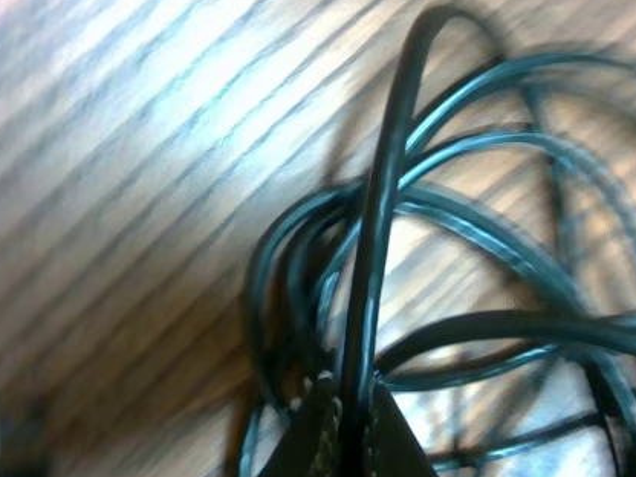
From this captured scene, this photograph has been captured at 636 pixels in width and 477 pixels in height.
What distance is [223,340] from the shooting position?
11.6cm

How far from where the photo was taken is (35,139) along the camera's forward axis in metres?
0.107

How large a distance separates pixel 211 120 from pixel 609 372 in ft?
0.394

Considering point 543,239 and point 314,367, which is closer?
point 314,367

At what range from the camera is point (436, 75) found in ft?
0.407

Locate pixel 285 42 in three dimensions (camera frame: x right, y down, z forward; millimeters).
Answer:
(-8, -46, 116)

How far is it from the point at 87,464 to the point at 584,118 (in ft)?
0.493

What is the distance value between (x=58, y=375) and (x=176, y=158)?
5.2 centimetres

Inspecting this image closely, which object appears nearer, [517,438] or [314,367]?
[314,367]

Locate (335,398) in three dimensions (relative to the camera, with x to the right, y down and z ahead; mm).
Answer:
(3, 27, 85)

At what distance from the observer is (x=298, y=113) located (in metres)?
0.117

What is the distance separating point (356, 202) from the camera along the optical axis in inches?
4.57

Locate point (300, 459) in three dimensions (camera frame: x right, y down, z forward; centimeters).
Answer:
(-0.2, 2.8, 6.5)

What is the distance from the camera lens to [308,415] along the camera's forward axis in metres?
0.078

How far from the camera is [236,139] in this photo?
11.5 cm

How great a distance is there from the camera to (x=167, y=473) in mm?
114

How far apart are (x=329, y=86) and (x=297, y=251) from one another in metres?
0.040

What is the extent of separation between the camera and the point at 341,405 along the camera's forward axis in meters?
0.085

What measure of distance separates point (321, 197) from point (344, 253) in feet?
0.046

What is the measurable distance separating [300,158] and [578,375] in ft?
0.316
